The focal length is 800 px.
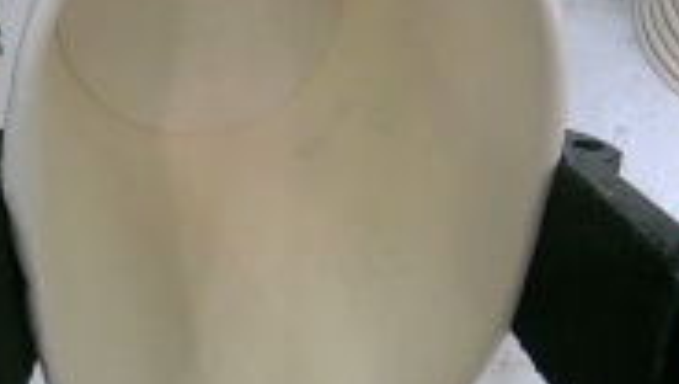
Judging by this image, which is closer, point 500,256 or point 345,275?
point 500,256

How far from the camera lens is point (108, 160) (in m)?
0.132

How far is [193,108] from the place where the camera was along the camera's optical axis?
5.75 inches

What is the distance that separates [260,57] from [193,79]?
12 mm

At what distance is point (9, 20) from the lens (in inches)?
9.97

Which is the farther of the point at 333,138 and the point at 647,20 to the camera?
the point at 647,20

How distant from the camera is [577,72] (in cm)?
27.2

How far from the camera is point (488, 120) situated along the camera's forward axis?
112mm

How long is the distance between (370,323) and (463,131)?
0.032 meters

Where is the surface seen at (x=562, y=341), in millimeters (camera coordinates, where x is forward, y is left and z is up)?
(103, -27, -19)

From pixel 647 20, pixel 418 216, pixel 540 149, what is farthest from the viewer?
pixel 647 20

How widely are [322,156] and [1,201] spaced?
0.069 meters

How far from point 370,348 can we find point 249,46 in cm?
5.6

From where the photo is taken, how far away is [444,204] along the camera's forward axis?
0.398 ft

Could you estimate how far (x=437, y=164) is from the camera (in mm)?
123

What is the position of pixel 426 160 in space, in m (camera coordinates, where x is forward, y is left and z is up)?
(0.125, -0.013, 0.005)

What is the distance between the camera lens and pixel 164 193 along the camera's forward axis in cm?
13.9

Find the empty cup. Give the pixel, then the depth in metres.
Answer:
(278, 153), 0.148 metres
